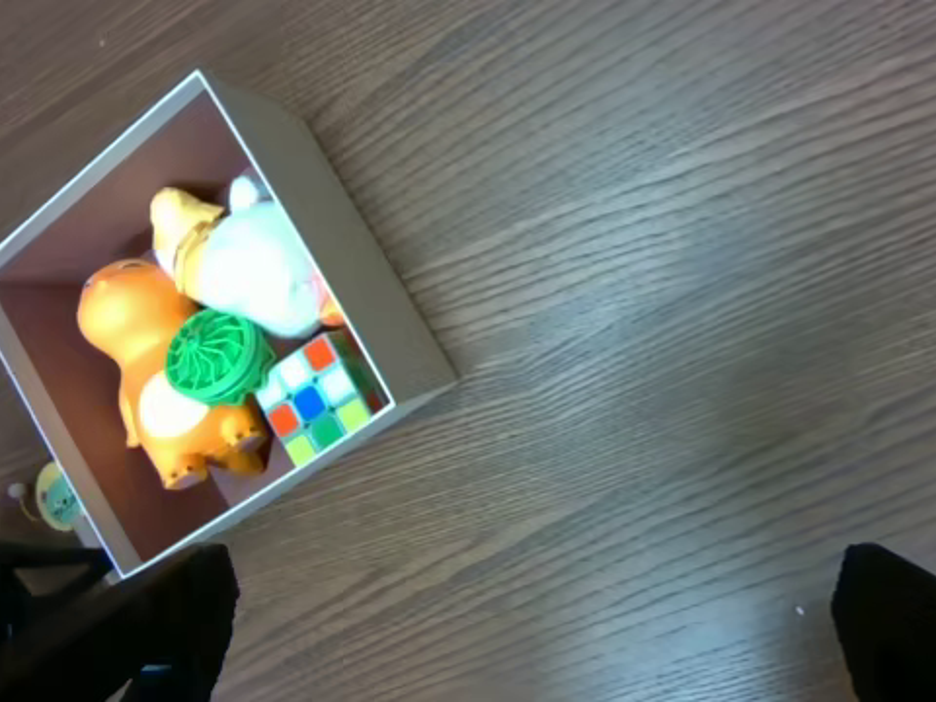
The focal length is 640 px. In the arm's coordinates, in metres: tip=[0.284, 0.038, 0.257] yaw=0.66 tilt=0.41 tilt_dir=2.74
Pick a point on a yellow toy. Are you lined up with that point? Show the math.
Yellow toy: at (194, 437)
Where the gripper would land: (626, 374)
Error right in the image ≈ -0.236 m
Error up in the image ≈ -0.036 m
Image right, in the arm's axes = (cos(yaw), sin(yaw)) = (cos(0.66), sin(0.66)) = (0.790, 0.613)
Image up, in the arm's axes = (-sin(yaw), cos(yaw)) = (-0.613, 0.790)
Move = error right × image right + error up × image up = -0.236 × (0.790, 0.613) + (-0.036) × (-0.613, 0.790) = (-0.164, -0.173) m
New position = tip + move = (0.284, 0.038) + (-0.164, -0.173) = (0.120, -0.135) m
Distance to move = √((-0.164)² + (-0.173)²) = 0.238 m
Lined up (within 0.02 m)? 0.238 ≥ 0.02, so no
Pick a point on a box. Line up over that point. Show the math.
Box: at (211, 133)
Where the gripper would land: (626, 374)
Error right in the image ≈ -0.225 m
Error up in the image ≈ 0.133 m
Image right, in the arm's axes = (cos(yaw), sin(yaw)) = (cos(0.66), sin(0.66)) = (0.790, 0.613)
Image up, in the arm's axes = (-sin(yaw), cos(yaw)) = (-0.613, 0.790)
Move = error right × image right + error up × image up = -0.225 × (0.790, 0.613) + 0.133 × (-0.613, 0.790) = (-0.259, -0.033) m
New position = tip + move = (0.284, 0.038) + (-0.259, -0.033) = (0.025, 0.005) m
Distance to move = √((-0.259)² + (-0.033)²) = 0.261 m
Lined up to begin with (within 0.02 m)? 0.261 ≥ 0.02, so no
